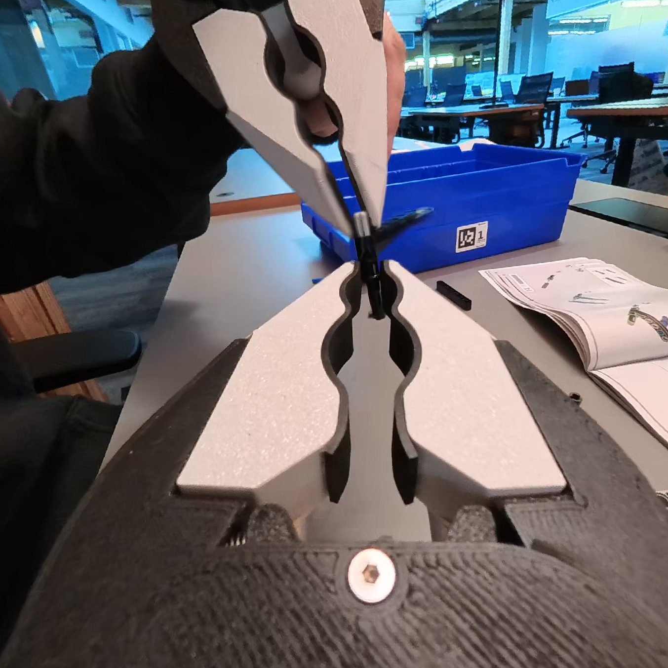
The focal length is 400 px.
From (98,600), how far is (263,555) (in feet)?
0.071

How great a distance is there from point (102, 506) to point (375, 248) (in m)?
0.102

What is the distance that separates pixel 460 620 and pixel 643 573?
27 millimetres

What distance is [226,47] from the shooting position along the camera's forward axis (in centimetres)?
14.4

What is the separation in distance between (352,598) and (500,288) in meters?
0.370

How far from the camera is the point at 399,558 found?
0.054 metres

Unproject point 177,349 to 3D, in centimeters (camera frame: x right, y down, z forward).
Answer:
(-12.8, 0.9, 35.1)

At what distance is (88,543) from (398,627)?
45mm

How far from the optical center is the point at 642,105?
1.603m

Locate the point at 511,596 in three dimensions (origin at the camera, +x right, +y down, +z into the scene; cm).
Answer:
(2.2, 3.1, 4.9)

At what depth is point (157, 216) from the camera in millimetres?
298

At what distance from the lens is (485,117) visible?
3.152 meters

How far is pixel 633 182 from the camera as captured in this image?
2.163 meters

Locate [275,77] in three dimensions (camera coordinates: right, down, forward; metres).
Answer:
(-0.022, -0.100, 0.147)

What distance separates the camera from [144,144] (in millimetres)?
251

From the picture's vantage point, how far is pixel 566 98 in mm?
4458

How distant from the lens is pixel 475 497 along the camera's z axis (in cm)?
6.4
